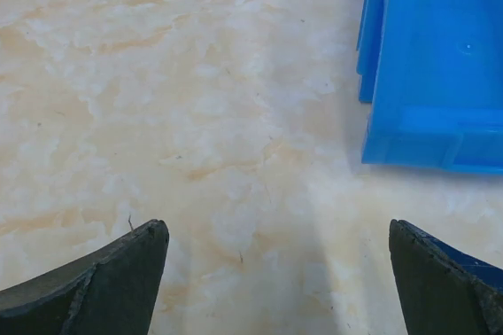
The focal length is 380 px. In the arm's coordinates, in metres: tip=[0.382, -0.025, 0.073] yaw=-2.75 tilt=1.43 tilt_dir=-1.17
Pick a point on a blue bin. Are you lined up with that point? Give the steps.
Blue bin: at (500, 67)
Spot straight below the gripper: (285, 276)
Offset right in the image ~ 0.145 m
Offset up in the image ~ 0.136 m
Image right, in the arm's axes = (cos(yaw), sin(yaw)) = (cos(-2.75), sin(-2.75)) = (-0.924, -0.382)
Image up, in the arm's axes = (-sin(yaw), cos(yaw)) = (0.382, -0.924)
Move = offset right * image right + offset up * image up = 0.145 * (-0.924, -0.382) + 0.136 * (0.382, -0.924) = (-0.082, -0.181) m
New position = tip + move = (0.382, -0.025) + (-0.082, -0.181) = (0.300, -0.206) m
Distance to move = sqrt((-0.082)**2 + (-0.181)**2) = 0.199 m
Lined up (within 0.02 m)? 0.199 >= 0.02, so no
